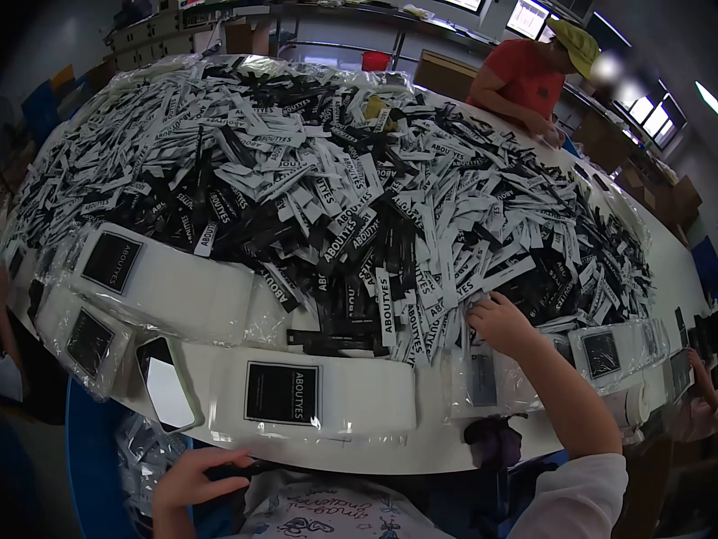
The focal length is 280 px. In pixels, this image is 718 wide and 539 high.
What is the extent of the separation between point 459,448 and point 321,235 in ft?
1.34

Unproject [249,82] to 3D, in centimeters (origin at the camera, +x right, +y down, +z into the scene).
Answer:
(-32.4, -53.0, 60.6)

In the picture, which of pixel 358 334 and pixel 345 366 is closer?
pixel 345 366

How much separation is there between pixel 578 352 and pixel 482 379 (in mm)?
197

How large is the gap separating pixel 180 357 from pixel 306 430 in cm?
23.2

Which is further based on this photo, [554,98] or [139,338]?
[554,98]

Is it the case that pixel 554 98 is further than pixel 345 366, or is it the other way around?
pixel 554 98

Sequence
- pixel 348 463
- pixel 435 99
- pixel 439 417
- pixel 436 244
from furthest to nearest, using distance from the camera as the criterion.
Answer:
pixel 435 99 > pixel 436 244 > pixel 439 417 > pixel 348 463

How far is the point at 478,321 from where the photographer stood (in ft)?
1.27

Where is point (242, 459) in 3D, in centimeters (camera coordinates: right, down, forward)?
(-14.6, 22.9, 25.3)

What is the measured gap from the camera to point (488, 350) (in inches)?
16.03

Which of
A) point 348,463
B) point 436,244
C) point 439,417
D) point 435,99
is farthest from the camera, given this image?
point 435,99

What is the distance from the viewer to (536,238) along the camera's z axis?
1.437ft

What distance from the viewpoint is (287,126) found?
51.2 centimetres

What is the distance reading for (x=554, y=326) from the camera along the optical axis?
0.39m

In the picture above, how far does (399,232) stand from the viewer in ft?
1.51

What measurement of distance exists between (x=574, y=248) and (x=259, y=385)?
63.3cm

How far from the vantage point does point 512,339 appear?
1.072 ft

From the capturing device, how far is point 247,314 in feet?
1.24

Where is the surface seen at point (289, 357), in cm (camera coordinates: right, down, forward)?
(-9.8, 12.2, 36.2)

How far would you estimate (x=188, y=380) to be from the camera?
1.134 feet

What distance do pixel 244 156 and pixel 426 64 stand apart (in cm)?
227.6

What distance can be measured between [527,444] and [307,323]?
23.16 inches
